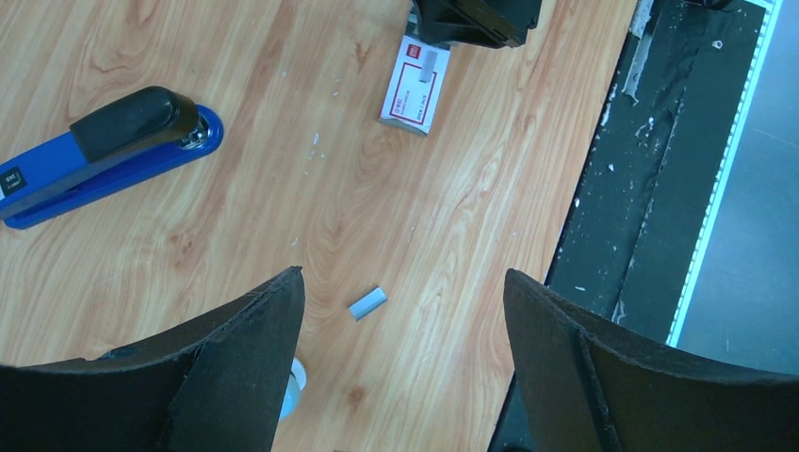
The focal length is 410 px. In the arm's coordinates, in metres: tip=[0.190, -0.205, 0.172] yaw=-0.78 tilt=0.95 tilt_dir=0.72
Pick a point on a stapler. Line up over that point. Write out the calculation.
Stapler: pixel (151, 132)
Spot straight below the gripper: (380, 264)
Gap right in the picture ≈ -0.138 m
Gap up in the picture ≈ 0.077 m
Picture right, in the arm's axes = (cos(yaw), sin(yaw)) = (cos(-0.78), sin(-0.78)) = (0.711, -0.703)
Picture up, in the arm's axes = (-sin(yaw), cos(yaw)) = (0.703, 0.711)
Move = gap right × picture right + gap up × picture up = -0.138 × (0.711, -0.703) + 0.077 × (0.703, 0.711) = (-0.044, 0.152) m
New position = tip + move = (0.190, -0.205) + (-0.044, 0.152) = (0.146, -0.053) m
Distance to move = √((-0.044)² + 0.152²) = 0.158 m
Already lined up (within 0.02 m)? 0.158 ≥ 0.02, so no
